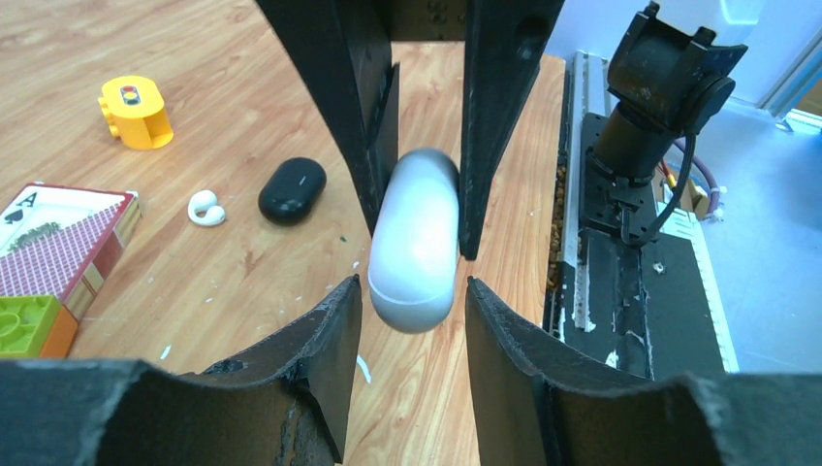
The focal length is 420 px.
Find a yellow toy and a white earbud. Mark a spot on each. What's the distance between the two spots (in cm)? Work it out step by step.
Yellow toy: pixel (132, 104), depth ≈ 32.7 cm
White earbud: pixel (204, 199), depth ≈ 29.8 cm
Difference across the image ≈ 10.6 cm
Depth difference = 32.7 - 29.8 = 2.9 cm
Distance = √(difference across the image² + depth difference²) = √(10.6² + 2.9²) = 11.0 cm
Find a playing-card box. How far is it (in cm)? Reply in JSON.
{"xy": [67, 225], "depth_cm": 25.4}
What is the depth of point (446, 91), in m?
0.49
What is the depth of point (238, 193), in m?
0.32
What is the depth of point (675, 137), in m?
0.36
